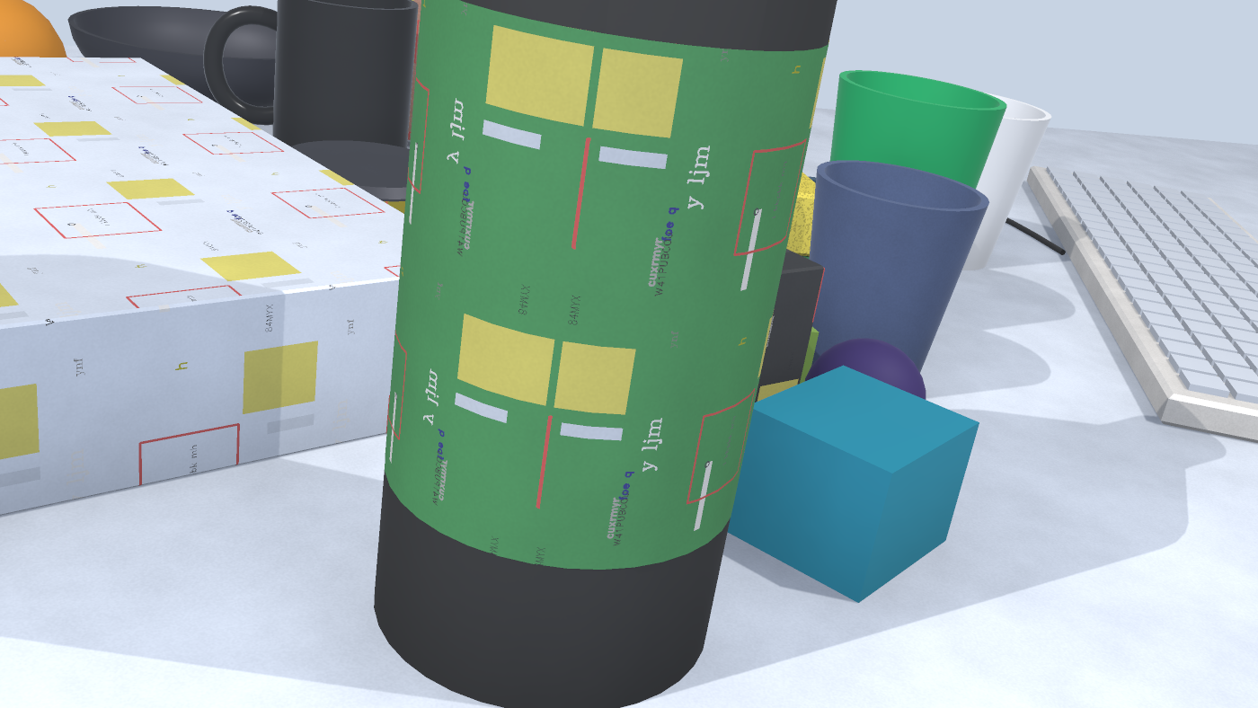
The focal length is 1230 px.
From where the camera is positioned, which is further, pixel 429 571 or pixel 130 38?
pixel 130 38

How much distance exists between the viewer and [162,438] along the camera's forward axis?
34.8 cm

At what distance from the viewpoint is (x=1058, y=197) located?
813 millimetres

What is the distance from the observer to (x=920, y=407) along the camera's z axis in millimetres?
378

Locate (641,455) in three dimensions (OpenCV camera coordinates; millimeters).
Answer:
(3, 22, 263)

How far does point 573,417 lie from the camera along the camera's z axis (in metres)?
0.256

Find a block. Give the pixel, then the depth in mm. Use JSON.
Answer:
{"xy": [850, 479], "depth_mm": 342}

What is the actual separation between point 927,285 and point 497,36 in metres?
0.267

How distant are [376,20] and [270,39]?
23.2cm

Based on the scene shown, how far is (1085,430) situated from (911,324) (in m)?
0.088

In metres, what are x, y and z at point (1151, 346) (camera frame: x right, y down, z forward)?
(0.236, -0.003, 0.555)

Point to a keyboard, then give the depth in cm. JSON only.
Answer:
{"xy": [1166, 292], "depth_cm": 62.9}

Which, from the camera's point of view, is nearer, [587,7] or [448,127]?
[587,7]

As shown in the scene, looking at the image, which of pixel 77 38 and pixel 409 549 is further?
pixel 77 38

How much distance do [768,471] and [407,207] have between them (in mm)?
143

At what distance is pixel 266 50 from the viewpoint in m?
0.828

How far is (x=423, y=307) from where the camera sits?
26.5 centimetres

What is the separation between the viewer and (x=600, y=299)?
246mm

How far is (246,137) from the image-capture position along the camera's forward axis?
50.2 centimetres
